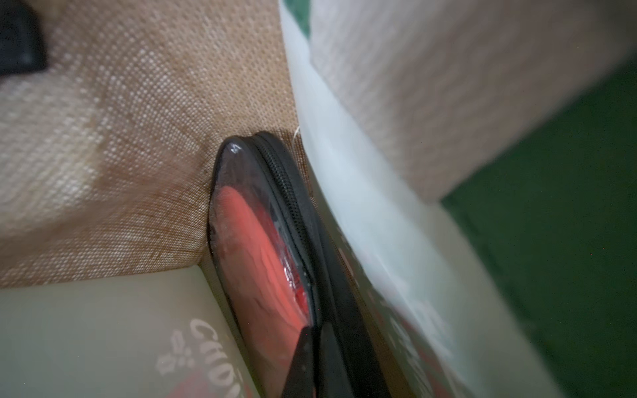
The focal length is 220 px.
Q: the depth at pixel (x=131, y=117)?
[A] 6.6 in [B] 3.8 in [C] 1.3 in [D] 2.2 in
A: B
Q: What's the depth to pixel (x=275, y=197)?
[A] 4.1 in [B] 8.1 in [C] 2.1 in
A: A
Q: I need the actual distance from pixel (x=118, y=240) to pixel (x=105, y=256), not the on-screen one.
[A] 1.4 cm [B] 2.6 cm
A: A
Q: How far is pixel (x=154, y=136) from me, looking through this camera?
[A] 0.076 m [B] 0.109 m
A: B
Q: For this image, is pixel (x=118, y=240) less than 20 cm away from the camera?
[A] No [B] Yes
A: B
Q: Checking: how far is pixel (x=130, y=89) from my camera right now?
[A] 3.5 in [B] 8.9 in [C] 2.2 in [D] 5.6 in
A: A
